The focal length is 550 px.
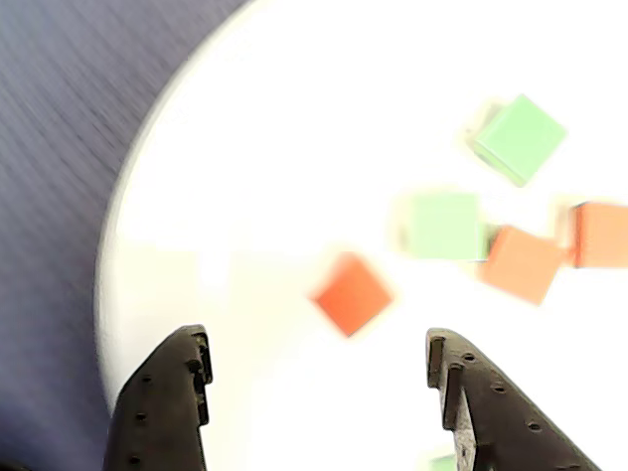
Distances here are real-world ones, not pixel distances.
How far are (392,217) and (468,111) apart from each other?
0.155 feet

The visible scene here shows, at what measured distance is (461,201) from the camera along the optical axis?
17.8cm

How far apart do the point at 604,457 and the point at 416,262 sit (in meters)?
0.112

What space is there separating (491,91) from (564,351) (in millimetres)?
99

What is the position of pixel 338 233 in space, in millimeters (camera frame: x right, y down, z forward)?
(9, -1, 193)

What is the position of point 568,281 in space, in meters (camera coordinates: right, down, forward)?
(0.091, 0.017, 0.177)

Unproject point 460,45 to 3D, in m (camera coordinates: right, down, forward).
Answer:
(0.052, -0.069, 0.182)

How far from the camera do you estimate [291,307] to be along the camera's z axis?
19.5cm

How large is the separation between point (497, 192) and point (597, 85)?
2.33 inches

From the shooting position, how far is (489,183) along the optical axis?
7.21 inches

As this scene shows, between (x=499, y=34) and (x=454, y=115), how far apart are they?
0.037 meters

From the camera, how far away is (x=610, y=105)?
0.172 m

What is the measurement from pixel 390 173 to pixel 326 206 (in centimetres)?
2.5

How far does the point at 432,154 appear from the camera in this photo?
0.188m

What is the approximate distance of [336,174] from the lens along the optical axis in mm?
193

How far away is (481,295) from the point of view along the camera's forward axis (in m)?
0.183

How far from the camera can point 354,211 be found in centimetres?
19.2

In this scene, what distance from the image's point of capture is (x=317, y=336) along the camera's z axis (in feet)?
0.632
